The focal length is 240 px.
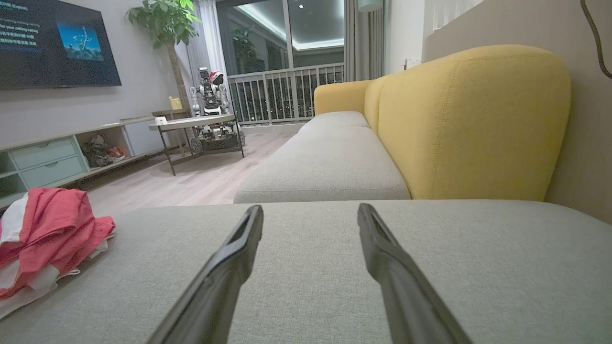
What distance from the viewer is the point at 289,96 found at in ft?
11.50

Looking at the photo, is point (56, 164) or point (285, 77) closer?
point (56, 164)

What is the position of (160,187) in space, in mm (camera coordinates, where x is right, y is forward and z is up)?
(-1114, 1804, -118)

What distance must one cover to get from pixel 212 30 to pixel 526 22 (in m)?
3.58

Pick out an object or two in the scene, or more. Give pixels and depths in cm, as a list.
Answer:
- low table (191, 125): 196.8 cm

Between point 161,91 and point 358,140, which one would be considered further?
point 161,91

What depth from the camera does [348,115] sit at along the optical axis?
213.7cm

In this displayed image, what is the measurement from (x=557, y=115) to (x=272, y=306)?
62.8 cm

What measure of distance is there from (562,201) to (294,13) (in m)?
3.56

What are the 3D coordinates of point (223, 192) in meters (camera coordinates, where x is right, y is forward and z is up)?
(-0.550, 1.572, -0.141)

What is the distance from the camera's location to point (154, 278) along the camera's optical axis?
0.33m

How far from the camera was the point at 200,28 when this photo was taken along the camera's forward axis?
320.6cm

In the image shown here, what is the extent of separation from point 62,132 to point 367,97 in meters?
2.62

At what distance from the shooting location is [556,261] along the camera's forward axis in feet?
0.93

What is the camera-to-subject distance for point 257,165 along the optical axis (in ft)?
6.88

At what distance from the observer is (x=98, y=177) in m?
2.21

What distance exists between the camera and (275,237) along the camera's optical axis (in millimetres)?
392

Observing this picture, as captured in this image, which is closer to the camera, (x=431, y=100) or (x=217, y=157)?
(x=431, y=100)
